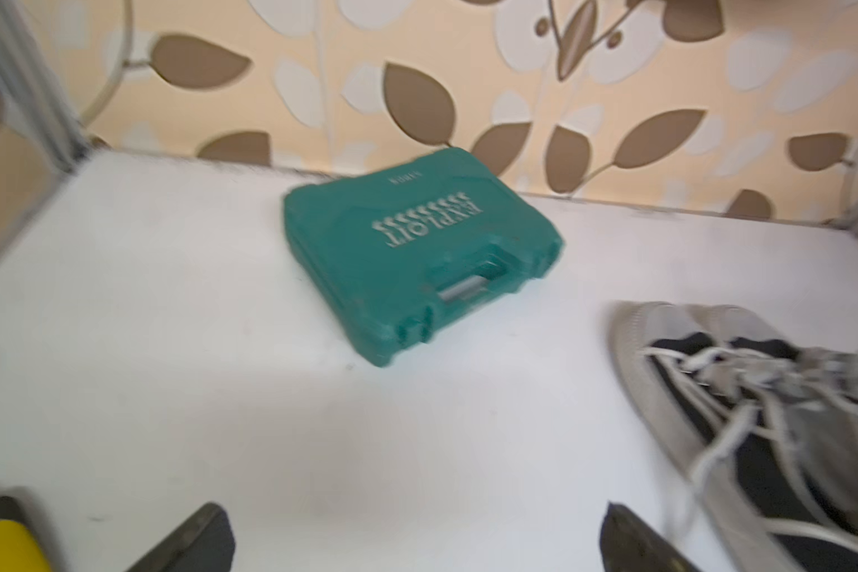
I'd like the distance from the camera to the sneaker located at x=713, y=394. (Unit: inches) The sneaker located at x=713, y=394 sits about 11.5in away.
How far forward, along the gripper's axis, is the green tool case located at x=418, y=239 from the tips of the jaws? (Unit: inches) 10.8in forward.
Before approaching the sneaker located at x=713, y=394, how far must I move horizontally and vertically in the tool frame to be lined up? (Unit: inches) Move the gripper 9.2in to the right and 3.9in down.
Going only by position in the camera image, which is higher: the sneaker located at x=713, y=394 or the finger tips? In the camera image, the sneaker located at x=713, y=394 appears higher than the finger tips.
